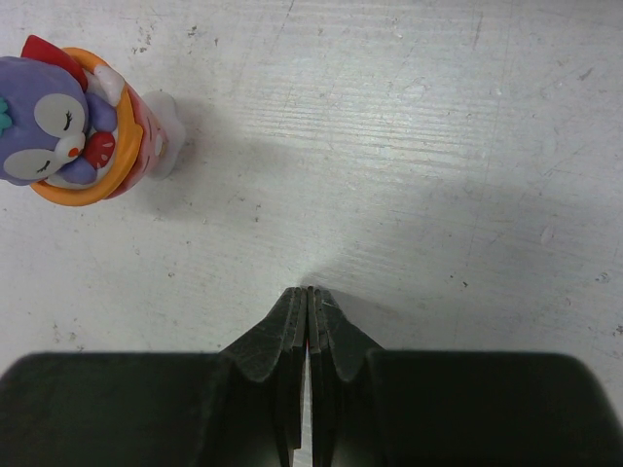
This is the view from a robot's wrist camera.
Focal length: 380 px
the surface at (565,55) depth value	0.12 meters
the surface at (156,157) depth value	0.14 meters
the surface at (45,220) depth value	0.19 meters
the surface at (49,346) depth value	0.20 meters
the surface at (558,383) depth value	0.03 meters
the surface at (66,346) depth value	0.20 meters
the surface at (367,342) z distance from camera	0.09 meters
